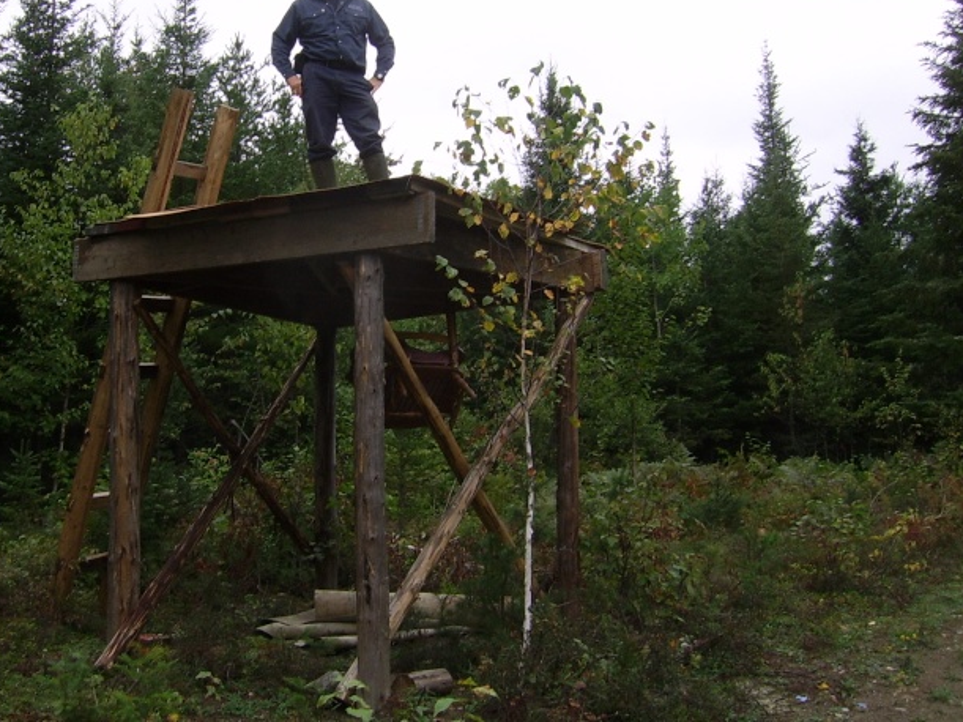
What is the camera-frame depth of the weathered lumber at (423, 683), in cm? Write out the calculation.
Edge pixels: (393, 682), (454, 682)
Actual size across the line of sight ≈ 34.3 cm
Size in pixels = 454 - 393 = 61 px
Focal length ≈ 1090 px
Distance = focal length · actual size / size in pixels = 1090 · 34.3 / 61 = 612.9 cm
